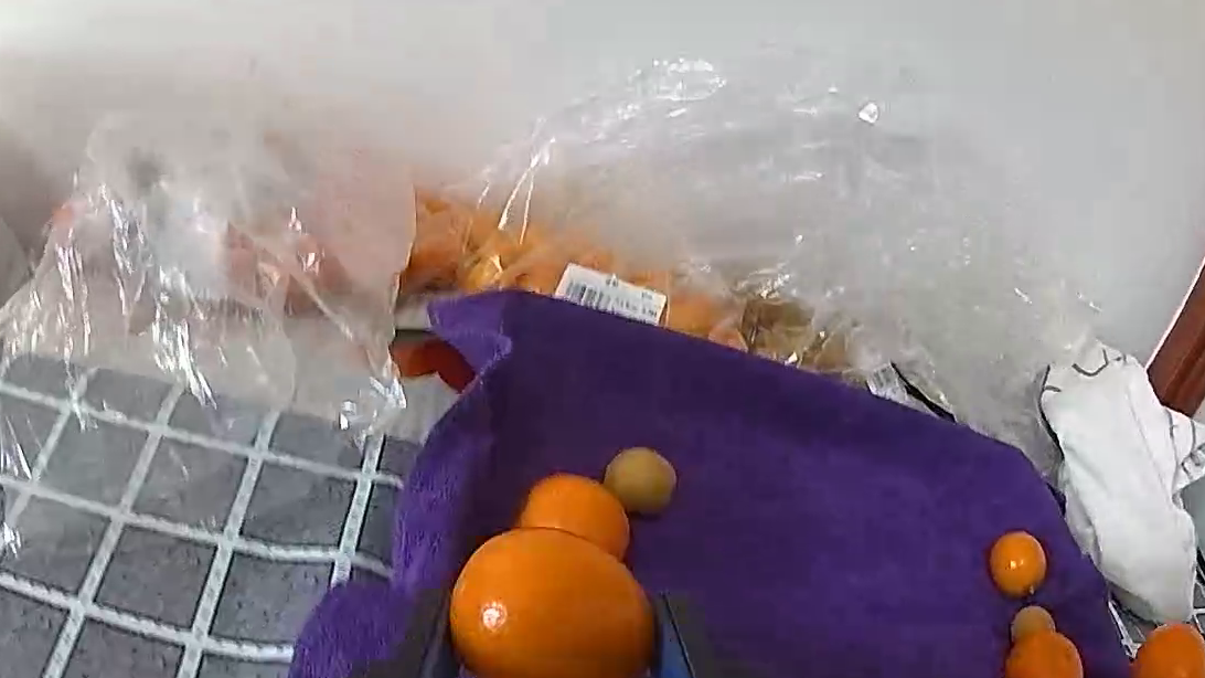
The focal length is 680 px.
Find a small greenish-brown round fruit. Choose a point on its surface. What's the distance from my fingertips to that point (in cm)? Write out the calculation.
Where the fingertips would meet: at (551, 613), depth ≈ 13.1 cm
Small greenish-brown round fruit: at (640, 474), depth ≈ 26.0 cm
Forward = object depth - fingertip depth = 26.0 - 13.1 = 12.9 cm
Right of the fingertips ≈ 3.4 cm
Down from the fingertips ≈ -2.0 cm
Distance = sqrt(forward^2 + right^2 + down^2) = sqrt(12.9^2 + 3.4^2 + (-2.0)^2) = 13.5 cm
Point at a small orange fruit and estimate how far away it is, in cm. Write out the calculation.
Position in the image: (573, 505)
Edges: (529, 494), (629, 526)
Size in pixels = sqrt((629 - 529)^2 + (526 - 494)^2) = 105 px
Physical size ≈ 3.4 cm
Distance = focal length * physical size / size in pixels = 680 * 3.4 / 105 = 22.0 cm
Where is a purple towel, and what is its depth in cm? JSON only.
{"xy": [830, 525], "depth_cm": 29.9}
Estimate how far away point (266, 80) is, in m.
0.360
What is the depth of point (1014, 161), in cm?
39.9
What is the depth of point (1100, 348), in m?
0.478
